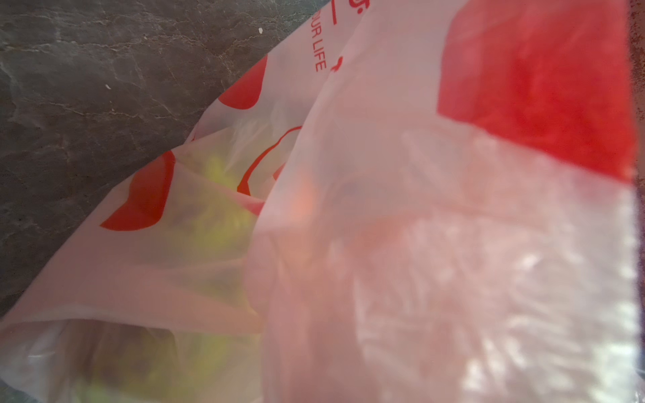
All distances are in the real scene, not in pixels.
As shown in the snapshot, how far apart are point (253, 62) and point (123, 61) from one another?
0.118 m

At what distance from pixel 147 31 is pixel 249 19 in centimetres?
11.1

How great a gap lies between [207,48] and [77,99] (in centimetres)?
11.6

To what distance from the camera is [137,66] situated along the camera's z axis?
18.7 centimetres

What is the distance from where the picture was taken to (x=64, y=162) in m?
0.153

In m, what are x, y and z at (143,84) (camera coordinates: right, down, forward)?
(-0.146, -0.089, 0.188)

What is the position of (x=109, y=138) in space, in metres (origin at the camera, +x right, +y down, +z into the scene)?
(-0.158, -0.043, 0.169)

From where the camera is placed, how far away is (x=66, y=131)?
0.511 feet

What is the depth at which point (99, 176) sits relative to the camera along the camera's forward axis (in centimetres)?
16.4

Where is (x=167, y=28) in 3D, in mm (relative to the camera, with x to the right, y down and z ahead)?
(-138, -145, 205)

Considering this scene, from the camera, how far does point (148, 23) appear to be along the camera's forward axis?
196mm

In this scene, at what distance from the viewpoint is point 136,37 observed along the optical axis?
18.9 cm

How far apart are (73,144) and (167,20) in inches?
5.13

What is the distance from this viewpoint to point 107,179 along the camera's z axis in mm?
166

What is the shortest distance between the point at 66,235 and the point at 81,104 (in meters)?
0.087

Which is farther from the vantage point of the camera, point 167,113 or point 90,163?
point 167,113

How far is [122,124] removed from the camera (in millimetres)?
175

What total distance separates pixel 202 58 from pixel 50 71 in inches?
4.20

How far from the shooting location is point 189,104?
0.682 feet
